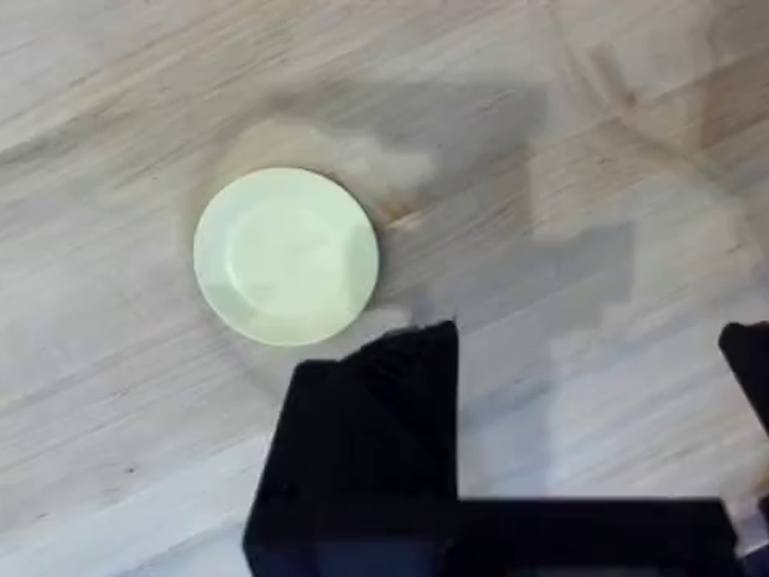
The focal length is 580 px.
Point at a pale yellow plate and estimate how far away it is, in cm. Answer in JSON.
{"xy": [287, 242], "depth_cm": 37.5}
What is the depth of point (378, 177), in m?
0.378
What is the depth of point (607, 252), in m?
0.405
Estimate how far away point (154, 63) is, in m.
0.351
